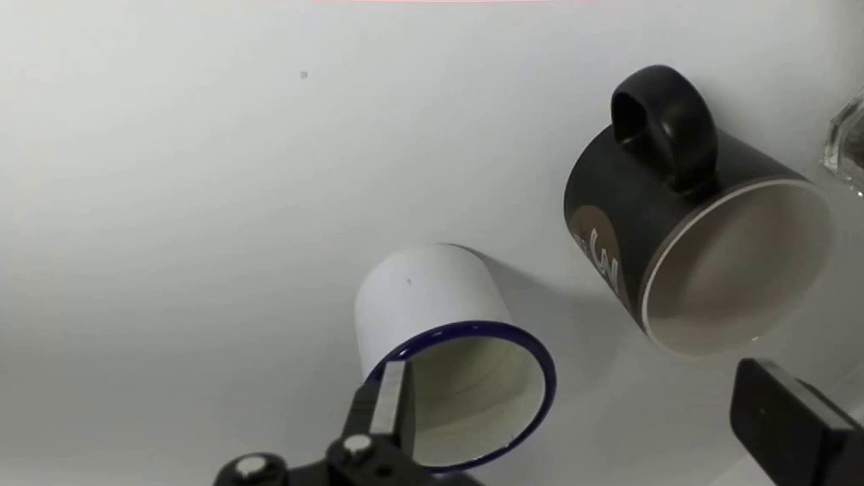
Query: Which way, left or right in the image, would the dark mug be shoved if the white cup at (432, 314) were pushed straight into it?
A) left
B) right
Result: B)
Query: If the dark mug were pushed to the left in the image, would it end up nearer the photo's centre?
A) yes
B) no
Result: A)
